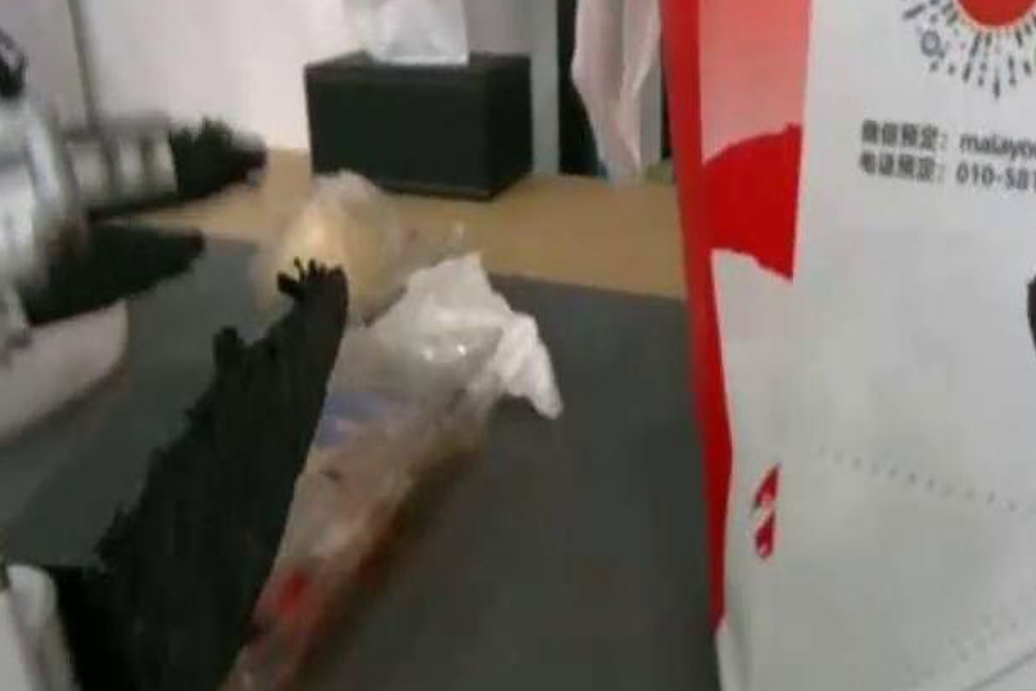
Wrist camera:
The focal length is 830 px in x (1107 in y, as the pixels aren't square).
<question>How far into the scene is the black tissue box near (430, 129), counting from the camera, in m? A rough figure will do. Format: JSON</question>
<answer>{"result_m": 0.82}</answer>
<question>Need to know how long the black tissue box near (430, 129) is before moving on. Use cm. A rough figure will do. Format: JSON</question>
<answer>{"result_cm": 23}</answer>
